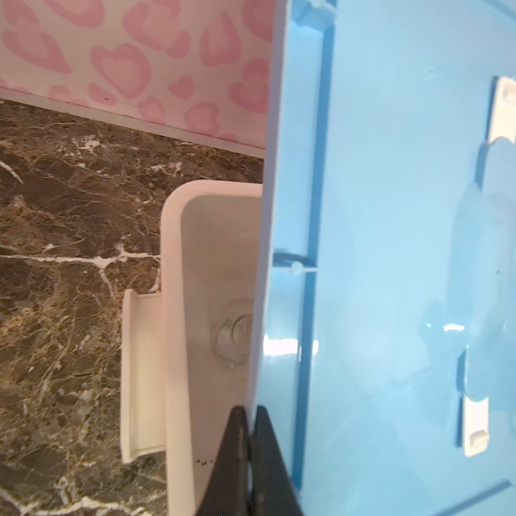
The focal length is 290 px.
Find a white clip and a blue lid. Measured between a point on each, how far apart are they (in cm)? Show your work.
White clip: pixel (508, 99), depth ≈ 14.2 cm
Blue lid: pixel (448, 250), depth ≈ 13.3 cm
Offset in the image plane ≈ 7.9 cm
Depth offset = 14.2 - 13.3 = 0.9 cm
Total distance = √(offset in the image plane² + depth offset²) = √(7.9² + 0.9²) = 8.0 cm
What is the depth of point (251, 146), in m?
0.497
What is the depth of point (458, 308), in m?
0.138
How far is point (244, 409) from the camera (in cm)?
8.9
